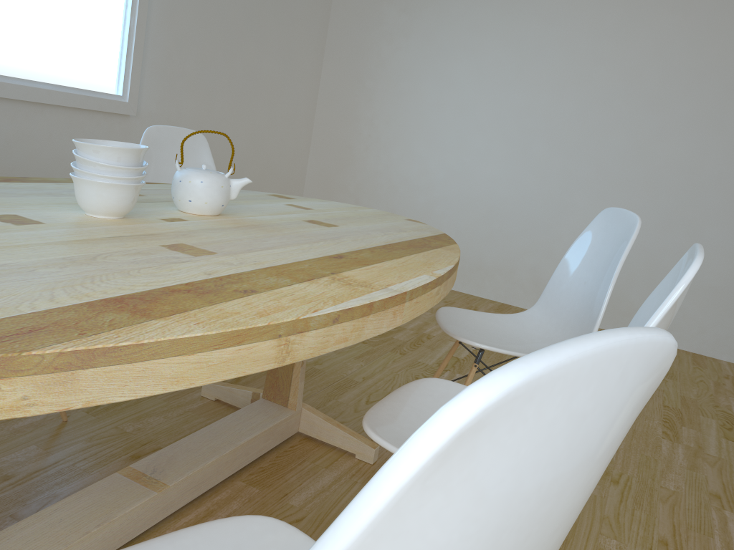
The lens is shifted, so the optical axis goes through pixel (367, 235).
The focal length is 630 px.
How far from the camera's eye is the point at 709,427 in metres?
2.76

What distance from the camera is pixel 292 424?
6.62ft

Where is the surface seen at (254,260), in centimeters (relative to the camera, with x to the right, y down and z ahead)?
(-21, 5, 117)

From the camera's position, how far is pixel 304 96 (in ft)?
15.9

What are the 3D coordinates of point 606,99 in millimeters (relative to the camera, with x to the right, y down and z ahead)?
(1556, -882, 4116)

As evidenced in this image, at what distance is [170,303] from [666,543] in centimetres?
166

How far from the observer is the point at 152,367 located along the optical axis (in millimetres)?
703

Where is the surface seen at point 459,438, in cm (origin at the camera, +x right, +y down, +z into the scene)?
(4, 8, 26)

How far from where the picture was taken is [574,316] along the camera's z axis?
194 centimetres

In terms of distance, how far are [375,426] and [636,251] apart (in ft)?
11.2

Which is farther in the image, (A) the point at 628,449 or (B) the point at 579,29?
(B) the point at 579,29

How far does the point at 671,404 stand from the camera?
117 inches

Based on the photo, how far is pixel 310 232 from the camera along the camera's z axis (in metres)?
1.60

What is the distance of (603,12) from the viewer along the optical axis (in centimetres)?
409

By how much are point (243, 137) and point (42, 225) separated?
3.20 m

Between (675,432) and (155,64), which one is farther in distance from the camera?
(155,64)

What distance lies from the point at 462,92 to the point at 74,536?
3.85 m

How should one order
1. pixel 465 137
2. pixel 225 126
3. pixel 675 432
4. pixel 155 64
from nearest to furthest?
1. pixel 675 432
2. pixel 155 64
3. pixel 225 126
4. pixel 465 137

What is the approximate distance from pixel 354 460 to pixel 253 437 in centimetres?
35

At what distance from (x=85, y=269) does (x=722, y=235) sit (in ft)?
12.9

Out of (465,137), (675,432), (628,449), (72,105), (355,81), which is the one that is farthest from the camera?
(355,81)

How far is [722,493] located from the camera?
216cm

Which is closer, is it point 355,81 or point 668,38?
point 668,38
